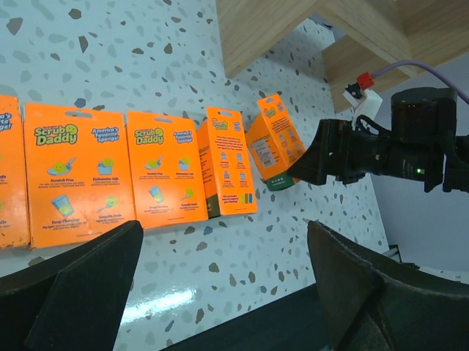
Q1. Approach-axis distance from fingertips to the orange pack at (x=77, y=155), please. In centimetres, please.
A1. 14.6

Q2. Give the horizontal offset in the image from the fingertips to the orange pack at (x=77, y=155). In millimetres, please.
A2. left 168

